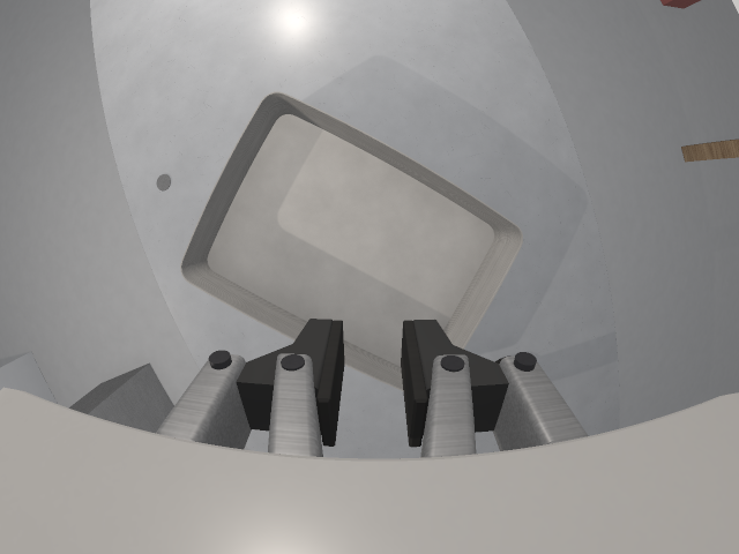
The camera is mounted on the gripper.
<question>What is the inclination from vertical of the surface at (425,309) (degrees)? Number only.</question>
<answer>90</answer>
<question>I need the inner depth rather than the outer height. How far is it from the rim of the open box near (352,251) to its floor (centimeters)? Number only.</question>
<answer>8.7</answer>
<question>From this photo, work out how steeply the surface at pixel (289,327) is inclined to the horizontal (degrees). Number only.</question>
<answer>90</answer>
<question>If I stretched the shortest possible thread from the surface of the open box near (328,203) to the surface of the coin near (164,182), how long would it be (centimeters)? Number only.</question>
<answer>10.6</answer>
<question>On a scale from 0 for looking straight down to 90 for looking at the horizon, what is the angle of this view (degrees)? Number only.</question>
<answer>10</answer>
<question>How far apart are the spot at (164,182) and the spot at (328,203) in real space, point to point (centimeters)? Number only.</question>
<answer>25.8</answer>
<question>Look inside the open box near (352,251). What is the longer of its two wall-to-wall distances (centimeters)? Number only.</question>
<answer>36.5</answer>
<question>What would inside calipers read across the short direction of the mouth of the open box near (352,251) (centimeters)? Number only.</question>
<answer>25.5</answer>
